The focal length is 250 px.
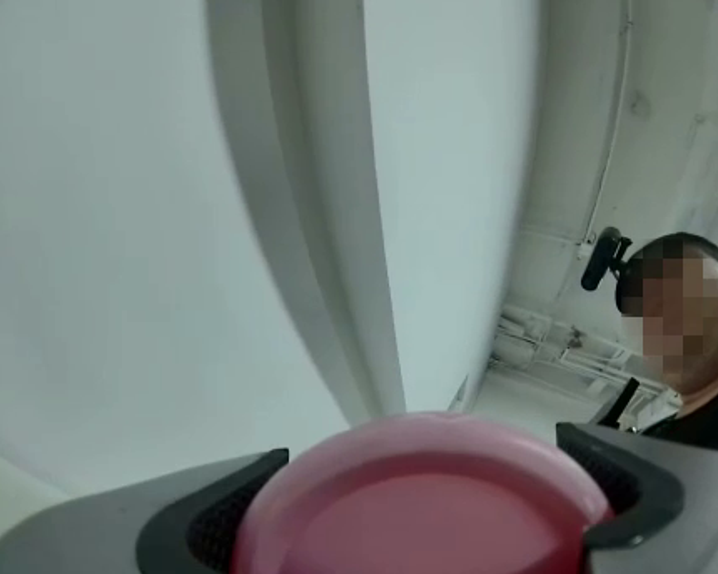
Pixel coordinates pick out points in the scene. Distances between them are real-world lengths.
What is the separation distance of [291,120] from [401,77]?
211 millimetres

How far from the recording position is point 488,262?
1.158 meters

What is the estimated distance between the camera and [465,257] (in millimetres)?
855

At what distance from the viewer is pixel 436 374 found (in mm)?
1030

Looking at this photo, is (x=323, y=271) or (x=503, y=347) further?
(x=503, y=347)

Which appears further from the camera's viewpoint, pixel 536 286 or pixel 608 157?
pixel 536 286

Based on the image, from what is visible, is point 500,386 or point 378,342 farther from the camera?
point 500,386

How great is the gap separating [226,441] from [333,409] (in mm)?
380

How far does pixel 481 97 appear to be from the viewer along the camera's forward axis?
576 mm

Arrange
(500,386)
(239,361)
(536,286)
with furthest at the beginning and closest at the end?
(500,386) → (536,286) → (239,361)

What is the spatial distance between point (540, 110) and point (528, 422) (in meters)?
2.796

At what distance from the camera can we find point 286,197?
0.493 metres

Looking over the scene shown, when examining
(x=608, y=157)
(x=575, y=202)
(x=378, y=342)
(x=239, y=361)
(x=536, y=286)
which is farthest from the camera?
(x=536, y=286)

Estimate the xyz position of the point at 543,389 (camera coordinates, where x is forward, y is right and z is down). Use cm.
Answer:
(221.4, 206.1, 117.6)

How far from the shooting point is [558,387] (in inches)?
84.65

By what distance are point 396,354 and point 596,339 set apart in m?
2.354

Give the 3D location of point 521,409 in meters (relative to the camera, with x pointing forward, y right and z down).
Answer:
(2.126, 1.698, 1.329)

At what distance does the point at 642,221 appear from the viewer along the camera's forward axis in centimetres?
111.7

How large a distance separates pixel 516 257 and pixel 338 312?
1826mm

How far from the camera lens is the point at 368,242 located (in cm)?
50.7

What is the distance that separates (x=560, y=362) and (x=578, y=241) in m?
1.452

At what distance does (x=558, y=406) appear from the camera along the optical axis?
6.568 ft

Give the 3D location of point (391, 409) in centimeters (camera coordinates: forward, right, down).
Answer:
(96.3, 11.9, 50.7)
